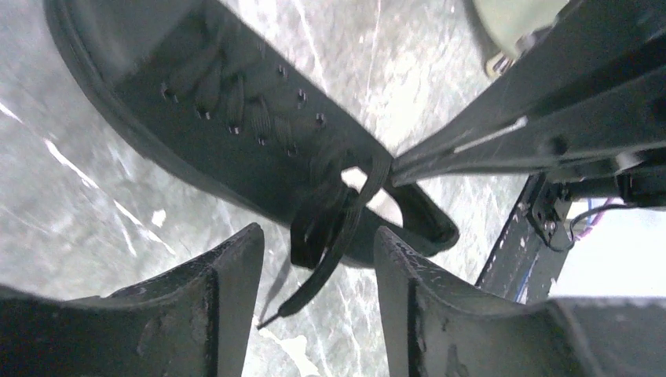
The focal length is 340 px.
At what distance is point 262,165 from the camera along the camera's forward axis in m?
0.185

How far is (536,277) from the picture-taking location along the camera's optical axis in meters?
0.395

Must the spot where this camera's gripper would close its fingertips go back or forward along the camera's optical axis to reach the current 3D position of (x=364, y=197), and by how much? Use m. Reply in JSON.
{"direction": "forward", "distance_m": 0.029}

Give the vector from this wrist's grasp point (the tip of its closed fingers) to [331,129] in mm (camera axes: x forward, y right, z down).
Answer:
(40, 6, -52)

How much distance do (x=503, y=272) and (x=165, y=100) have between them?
1.180 feet

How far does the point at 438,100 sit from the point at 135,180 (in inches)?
10.34

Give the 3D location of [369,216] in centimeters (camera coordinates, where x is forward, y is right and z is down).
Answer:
(21.2, 2.3, 1.6)

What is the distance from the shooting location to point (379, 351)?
0.884 feet

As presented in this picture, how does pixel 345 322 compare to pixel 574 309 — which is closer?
pixel 574 309

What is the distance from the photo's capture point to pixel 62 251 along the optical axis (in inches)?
6.50

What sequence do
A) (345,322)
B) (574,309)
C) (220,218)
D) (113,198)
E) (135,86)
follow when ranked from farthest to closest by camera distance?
(345,322) > (220,218) > (113,198) > (135,86) > (574,309)

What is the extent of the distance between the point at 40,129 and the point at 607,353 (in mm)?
217

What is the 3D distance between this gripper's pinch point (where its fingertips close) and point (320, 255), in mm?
19

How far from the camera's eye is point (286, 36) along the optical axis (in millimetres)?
237

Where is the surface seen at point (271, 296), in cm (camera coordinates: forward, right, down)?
(22.3, -4.0, 7.0)

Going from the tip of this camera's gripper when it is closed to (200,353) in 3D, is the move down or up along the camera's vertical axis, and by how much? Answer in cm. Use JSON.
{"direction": "down", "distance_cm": 2.1}

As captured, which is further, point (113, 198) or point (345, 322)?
point (345, 322)

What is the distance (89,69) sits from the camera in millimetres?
148

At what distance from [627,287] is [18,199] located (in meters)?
0.770

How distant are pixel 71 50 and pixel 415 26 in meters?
0.266

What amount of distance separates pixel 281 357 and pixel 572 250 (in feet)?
1.406

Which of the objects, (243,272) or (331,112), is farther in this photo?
(331,112)

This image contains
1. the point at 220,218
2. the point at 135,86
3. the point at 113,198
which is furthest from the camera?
the point at 220,218

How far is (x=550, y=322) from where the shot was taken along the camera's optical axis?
0.119 feet

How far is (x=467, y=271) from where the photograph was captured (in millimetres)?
334

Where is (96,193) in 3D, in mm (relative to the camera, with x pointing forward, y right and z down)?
(174, -122, 2)

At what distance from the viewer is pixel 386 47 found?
0.289 m
